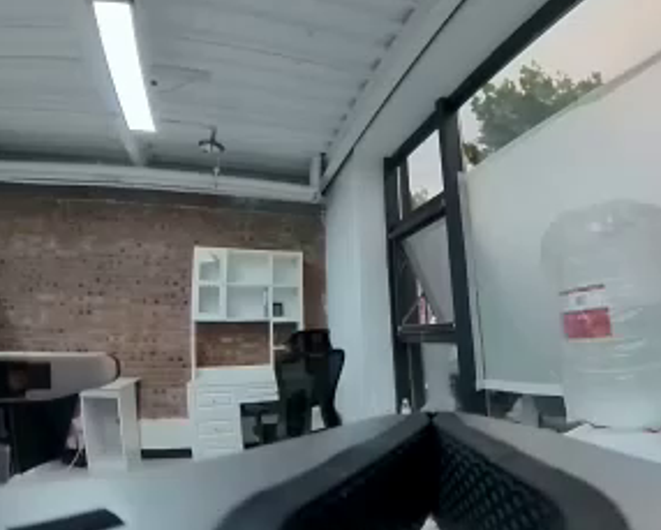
Figure out whether the point at (333, 190) or the bottle seen at (622, 318) is nearer the camera. Answer: The bottle seen at (622, 318)
Please estimate how far the bottle seen at (622, 318) lies from the point at (333, 190). Answer: ~327 centimeters
Guess how far the point at (285, 413) is from the lens. Answer: ~226 centimeters
how far away is the point at (162, 267) from the point at (405, 116) Answer: ~263 centimeters
